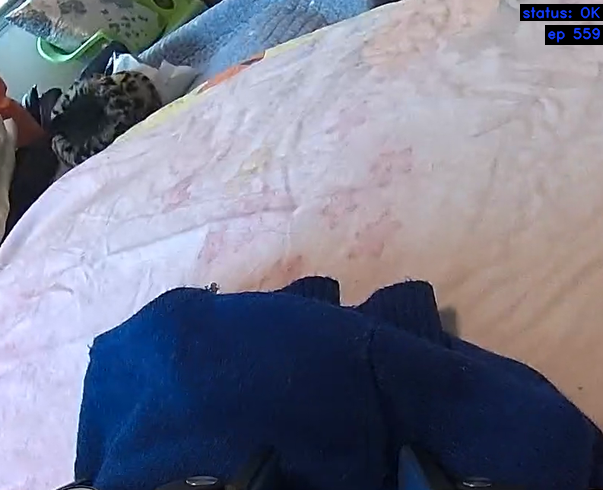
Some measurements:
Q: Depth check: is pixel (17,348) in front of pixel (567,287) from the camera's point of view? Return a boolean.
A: False
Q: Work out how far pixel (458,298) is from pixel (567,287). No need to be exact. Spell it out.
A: Four centimetres
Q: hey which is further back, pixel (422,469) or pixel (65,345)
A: Pixel (65,345)
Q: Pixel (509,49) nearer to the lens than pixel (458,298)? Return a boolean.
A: False
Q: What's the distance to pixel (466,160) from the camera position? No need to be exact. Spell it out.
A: Twenty-two centimetres
